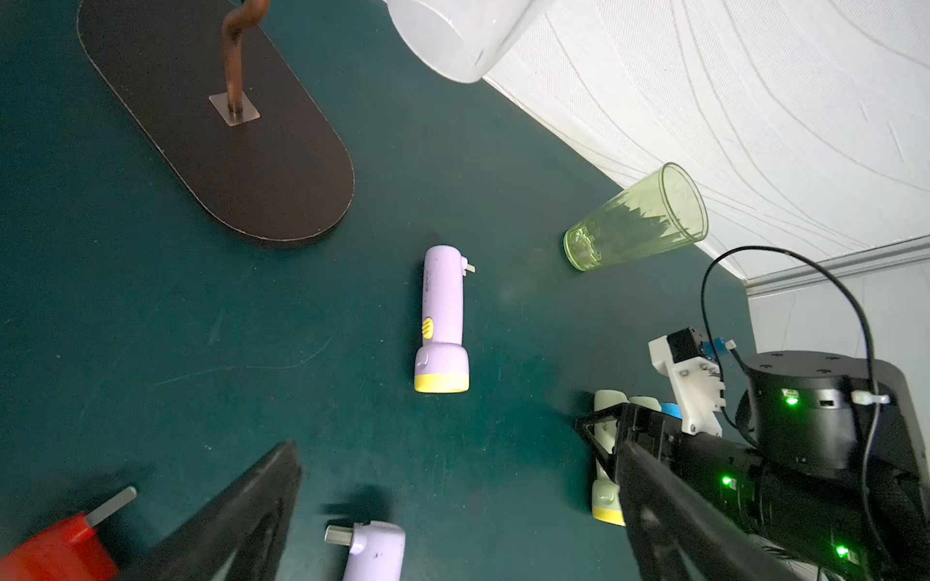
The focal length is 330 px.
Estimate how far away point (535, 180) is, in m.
0.443
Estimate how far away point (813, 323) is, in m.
0.632
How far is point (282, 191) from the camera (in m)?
0.252
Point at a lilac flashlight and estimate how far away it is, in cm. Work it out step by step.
Position in the image: (441, 366)
Edge pixels: (440, 392), (448, 246)
Size in the image = √((448 - 440)² + (392 - 246)²) = 146 px
Actual size ≈ 12.0 cm
Depth = focal length · actual size / size in the image = 330 · 12.0 / 146 = 27.1 cm
